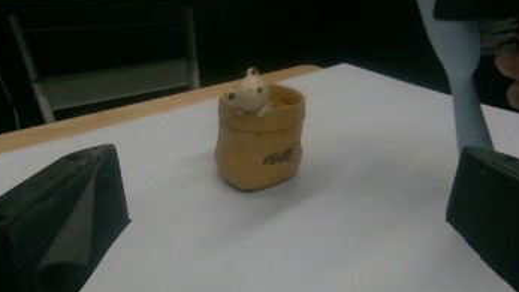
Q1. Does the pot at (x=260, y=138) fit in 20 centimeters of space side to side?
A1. yep

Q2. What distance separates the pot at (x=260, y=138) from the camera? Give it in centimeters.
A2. 26.8

